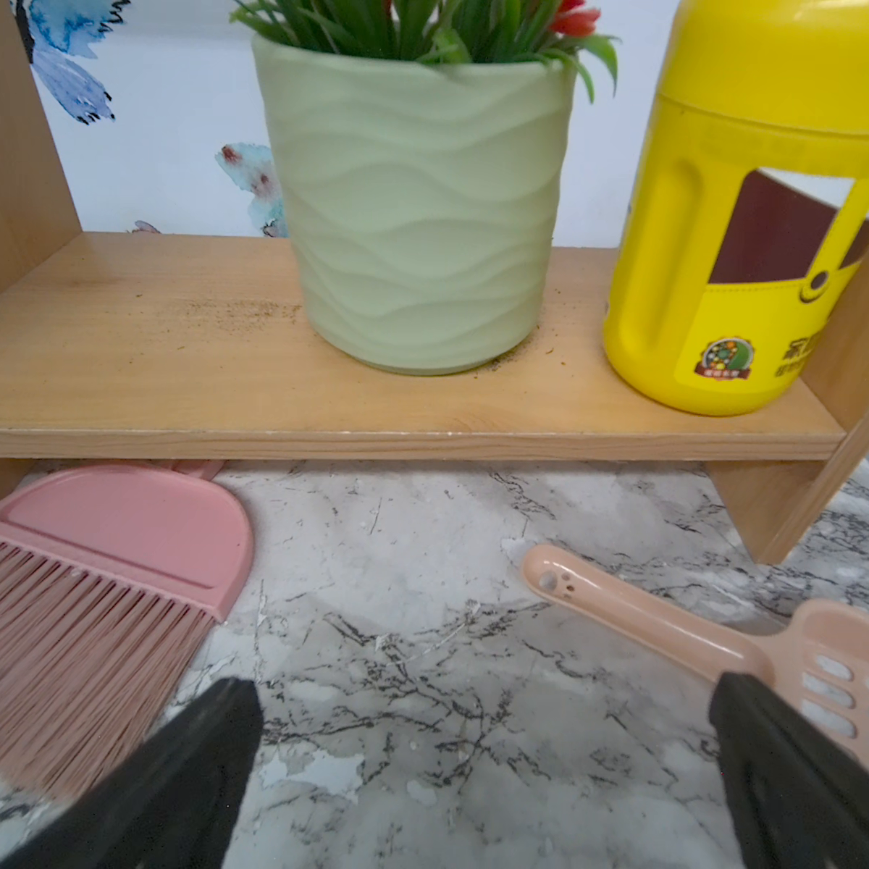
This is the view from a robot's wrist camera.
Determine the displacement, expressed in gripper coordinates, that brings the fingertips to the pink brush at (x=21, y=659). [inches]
Left by 6.1 inches, then down by 2.1 inches, then forward by 2.1 inches
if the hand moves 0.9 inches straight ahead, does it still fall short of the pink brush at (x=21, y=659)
Yes
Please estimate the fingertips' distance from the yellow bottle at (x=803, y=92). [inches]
Approx. 6.0 inches
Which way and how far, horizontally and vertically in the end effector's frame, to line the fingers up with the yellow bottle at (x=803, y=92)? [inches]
Right by 3.1 inches, then up by 4.1 inches
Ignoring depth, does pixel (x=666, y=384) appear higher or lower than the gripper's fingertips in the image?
Higher
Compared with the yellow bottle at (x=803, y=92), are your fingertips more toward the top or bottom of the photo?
Bottom
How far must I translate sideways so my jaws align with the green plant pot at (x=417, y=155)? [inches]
Left by 0.6 inches
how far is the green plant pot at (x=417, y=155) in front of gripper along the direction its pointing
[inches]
Approx. 3.5 inches
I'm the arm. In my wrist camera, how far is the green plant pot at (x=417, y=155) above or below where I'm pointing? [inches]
Up by 3.6 inches
